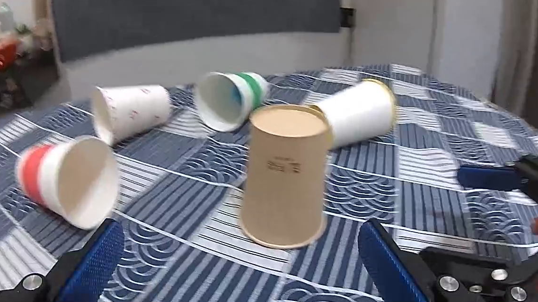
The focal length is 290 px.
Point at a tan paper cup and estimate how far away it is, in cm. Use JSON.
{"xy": [283, 195], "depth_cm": 18.3}
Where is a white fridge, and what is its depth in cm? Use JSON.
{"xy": [428, 1], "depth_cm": 72.5}
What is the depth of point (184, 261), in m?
0.192
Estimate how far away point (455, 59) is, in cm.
75.1
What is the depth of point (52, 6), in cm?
82.9
